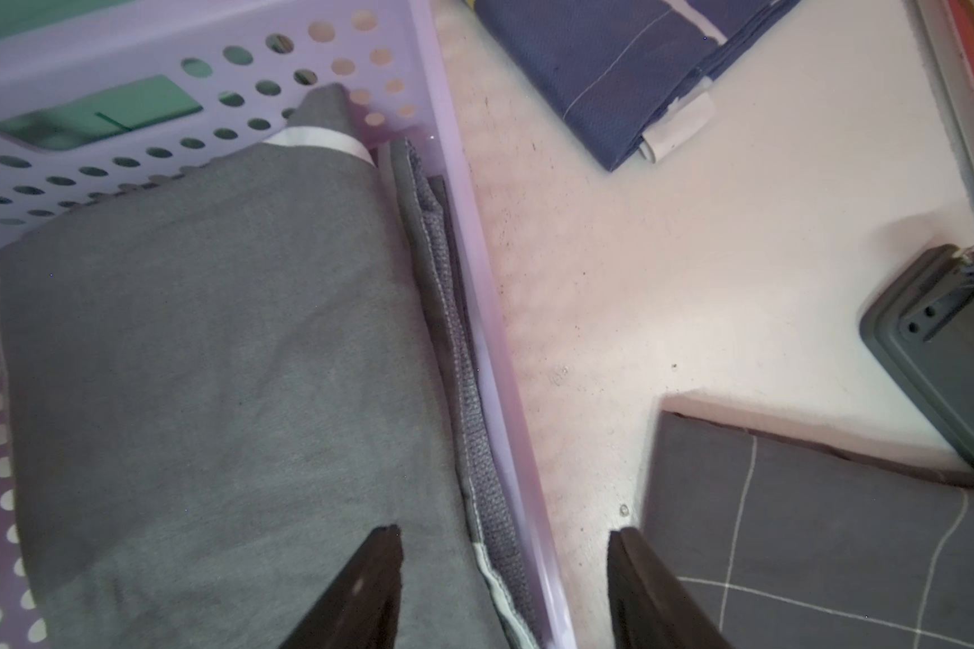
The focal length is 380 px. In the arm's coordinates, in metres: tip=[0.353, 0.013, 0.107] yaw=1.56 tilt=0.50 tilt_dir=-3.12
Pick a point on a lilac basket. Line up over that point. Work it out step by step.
Lilac basket: pixel (368, 45)
Going straight down, the gripper lands at: (522, 449)
Gap right in the picture ≈ -0.059 m
Gap up in the picture ≈ 0.154 m
Picture right, in the arm's axes = (cos(yaw), sin(yaw)) = (cos(1.56), sin(1.56)) = (0.011, 1.000)
Picture up, in the arm's axes = (-sin(yaw), cos(yaw)) = (-1.000, 0.011)
Move = gap right × picture right + gap up × picture up = -0.059 × (0.011, 1.000) + 0.154 × (-1.000, 0.011) = (-0.155, -0.057) m
Goal = tip + move = (0.353, 0.013) + (-0.155, -0.057) = (0.198, -0.044) m
Distance to move = √((-0.155)² + (-0.057)²) = 0.165 m
Already lined up (within 0.02 m)? 0.165 ≥ 0.02, so no
